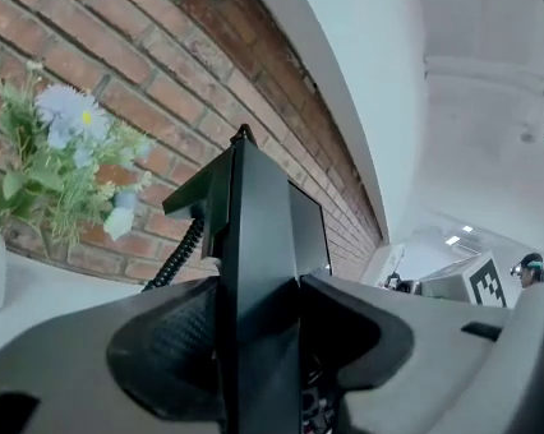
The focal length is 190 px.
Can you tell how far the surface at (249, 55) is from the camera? 34.7 cm.
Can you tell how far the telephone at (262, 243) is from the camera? 10.7 cm.
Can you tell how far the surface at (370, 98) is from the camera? 53.1 cm.
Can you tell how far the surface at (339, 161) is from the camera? 82.5 cm.
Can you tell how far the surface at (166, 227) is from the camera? 39.2 cm.
